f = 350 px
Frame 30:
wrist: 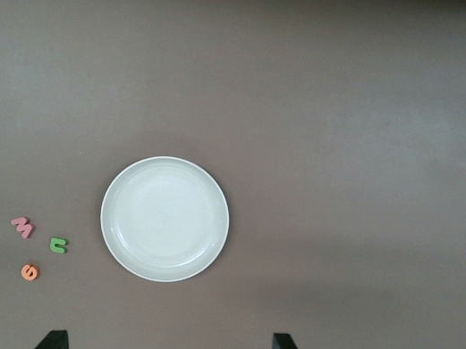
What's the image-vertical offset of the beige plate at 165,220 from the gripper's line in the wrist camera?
up: 0.5 centimetres
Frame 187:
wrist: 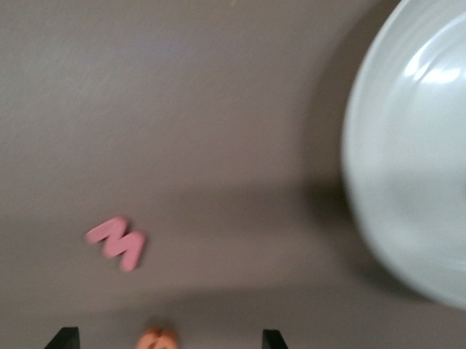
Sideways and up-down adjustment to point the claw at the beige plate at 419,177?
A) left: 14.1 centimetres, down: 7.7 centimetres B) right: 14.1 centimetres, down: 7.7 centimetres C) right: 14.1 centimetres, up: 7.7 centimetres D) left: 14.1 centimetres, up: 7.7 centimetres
C)
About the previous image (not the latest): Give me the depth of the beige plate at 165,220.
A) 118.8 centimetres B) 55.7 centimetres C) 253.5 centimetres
B)
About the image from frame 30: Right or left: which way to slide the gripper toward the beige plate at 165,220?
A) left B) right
A)
